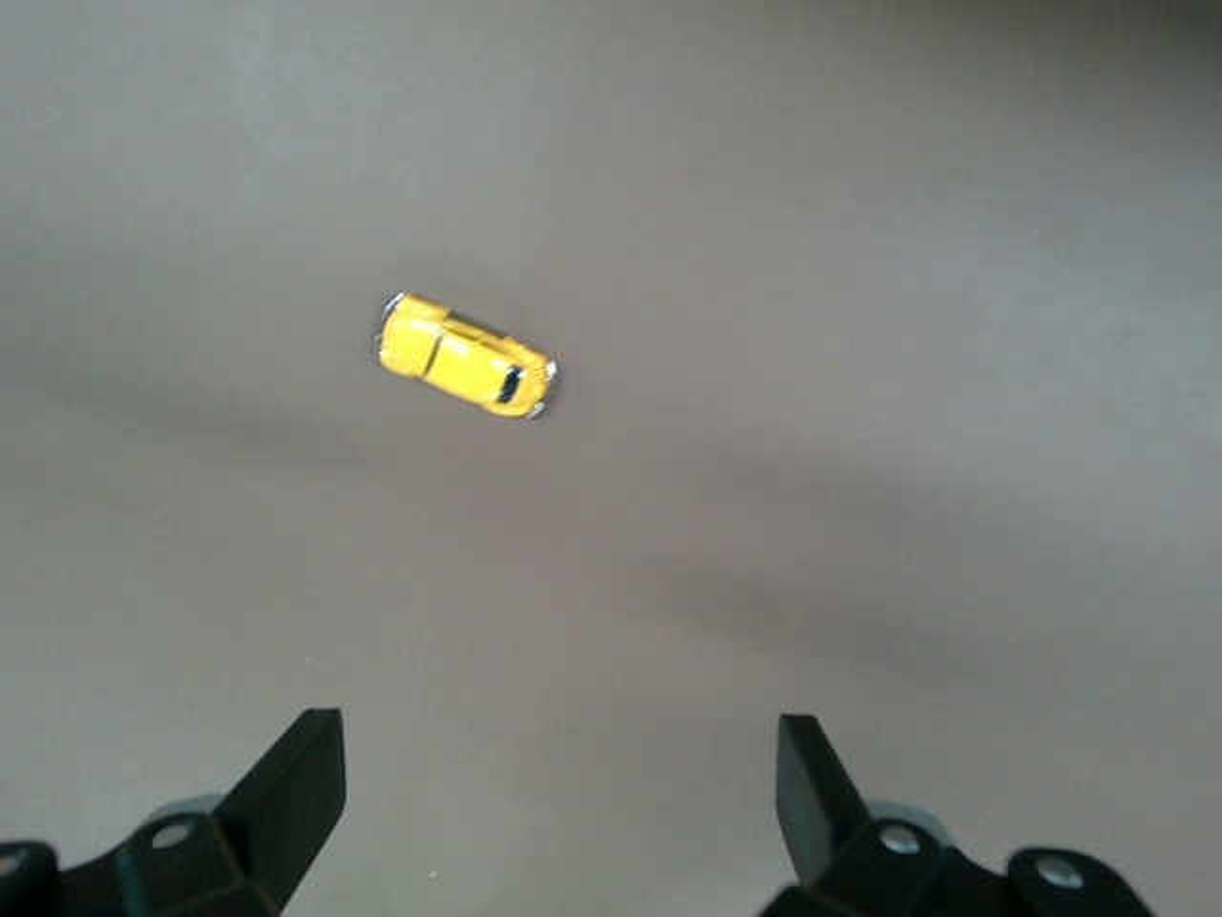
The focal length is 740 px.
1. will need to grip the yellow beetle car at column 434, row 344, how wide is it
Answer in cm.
Just about 4.8 cm.
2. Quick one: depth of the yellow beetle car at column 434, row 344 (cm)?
I'd estimate 44.6 cm.
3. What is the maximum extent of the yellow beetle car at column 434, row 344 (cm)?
10.9 cm, roughly.
